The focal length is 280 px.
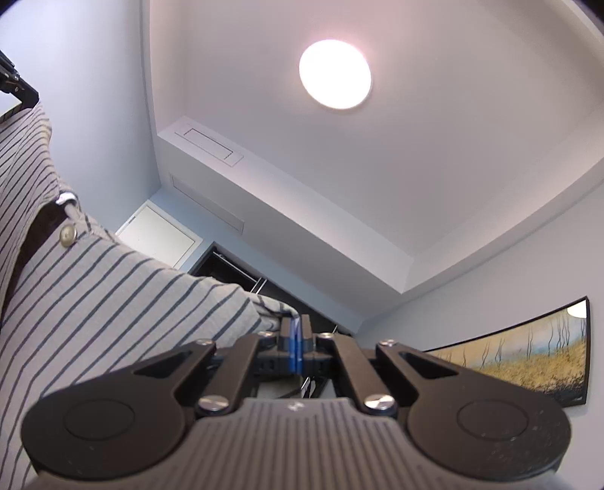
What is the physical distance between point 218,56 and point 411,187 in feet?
5.595

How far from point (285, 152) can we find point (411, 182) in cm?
97.8

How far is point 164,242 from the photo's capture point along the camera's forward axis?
2.448 metres

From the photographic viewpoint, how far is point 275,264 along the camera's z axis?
2.658 meters

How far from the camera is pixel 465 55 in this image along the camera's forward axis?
0.964 m

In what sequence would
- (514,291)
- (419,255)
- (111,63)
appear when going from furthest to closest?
(419,255) → (111,63) → (514,291)

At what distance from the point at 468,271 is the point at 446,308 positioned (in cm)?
28.4

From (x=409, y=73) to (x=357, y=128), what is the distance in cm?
52.0

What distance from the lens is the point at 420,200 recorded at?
1.759 meters

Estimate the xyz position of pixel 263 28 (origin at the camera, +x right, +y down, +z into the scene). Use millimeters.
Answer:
(-203, -1377, 1349)

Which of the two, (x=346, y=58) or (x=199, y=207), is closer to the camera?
(x=346, y=58)

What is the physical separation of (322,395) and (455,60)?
273.6 cm

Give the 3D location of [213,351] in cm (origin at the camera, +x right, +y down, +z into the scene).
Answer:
(-2.6, 3.5, 7.9)

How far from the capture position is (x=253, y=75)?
1645 mm

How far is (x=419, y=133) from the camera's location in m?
1.435

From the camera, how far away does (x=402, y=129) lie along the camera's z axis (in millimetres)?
1476

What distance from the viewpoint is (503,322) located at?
0.913 metres

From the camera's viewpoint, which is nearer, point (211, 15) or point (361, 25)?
point (361, 25)

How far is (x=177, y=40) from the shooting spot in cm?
151.1

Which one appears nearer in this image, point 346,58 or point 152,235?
point 346,58

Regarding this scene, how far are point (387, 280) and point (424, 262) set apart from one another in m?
0.328

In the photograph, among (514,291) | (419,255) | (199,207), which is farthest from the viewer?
(199,207)

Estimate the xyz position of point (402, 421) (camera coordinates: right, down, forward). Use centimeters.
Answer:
(2.2, 3.8, 4.5)
